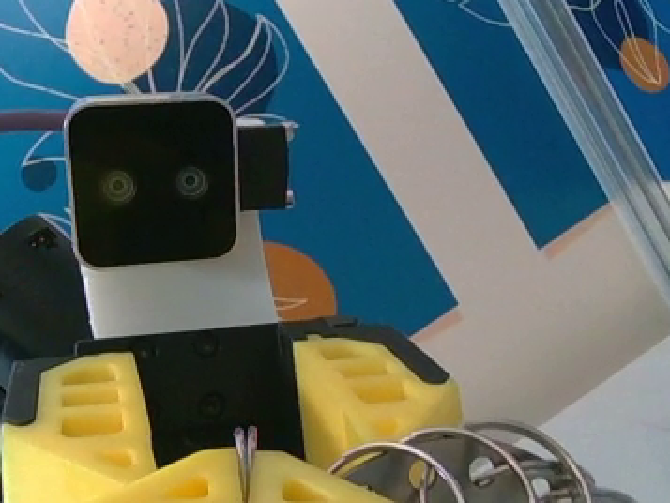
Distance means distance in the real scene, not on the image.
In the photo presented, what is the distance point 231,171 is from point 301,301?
0.592 metres

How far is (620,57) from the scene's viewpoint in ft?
2.511

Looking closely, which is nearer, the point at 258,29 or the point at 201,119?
the point at 201,119

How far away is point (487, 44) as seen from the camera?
2.636ft

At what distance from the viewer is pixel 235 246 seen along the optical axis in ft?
0.630

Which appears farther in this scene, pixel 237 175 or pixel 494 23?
pixel 494 23

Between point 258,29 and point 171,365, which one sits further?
point 258,29

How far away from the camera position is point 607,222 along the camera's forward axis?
85.7cm

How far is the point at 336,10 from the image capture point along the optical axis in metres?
0.759

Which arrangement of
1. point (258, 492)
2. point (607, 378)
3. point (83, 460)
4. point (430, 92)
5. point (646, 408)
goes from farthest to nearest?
point (607, 378) → point (430, 92) → point (646, 408) → point (83, 460) → point (258, 492)

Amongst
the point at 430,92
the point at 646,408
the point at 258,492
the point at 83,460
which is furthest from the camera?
the point at 430,92

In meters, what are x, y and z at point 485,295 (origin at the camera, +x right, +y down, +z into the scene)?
(0.160, 0.047, 0.827)

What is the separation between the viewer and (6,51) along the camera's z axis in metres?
0.678

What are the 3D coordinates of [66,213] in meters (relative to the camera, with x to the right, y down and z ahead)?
(-0.267, -0.038, 0.707)

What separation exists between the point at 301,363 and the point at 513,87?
70.7 cm

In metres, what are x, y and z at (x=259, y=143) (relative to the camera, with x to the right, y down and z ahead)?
(-0.019, -0.028, 0.188)

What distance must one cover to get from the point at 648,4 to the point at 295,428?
63.8 centimetres

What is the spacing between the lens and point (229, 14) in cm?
73.1

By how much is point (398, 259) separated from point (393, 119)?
14.8 cm

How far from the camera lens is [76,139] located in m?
0.172

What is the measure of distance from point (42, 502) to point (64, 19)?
67.3 centimetres

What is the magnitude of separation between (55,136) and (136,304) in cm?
57.4

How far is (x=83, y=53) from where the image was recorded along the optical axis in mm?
697
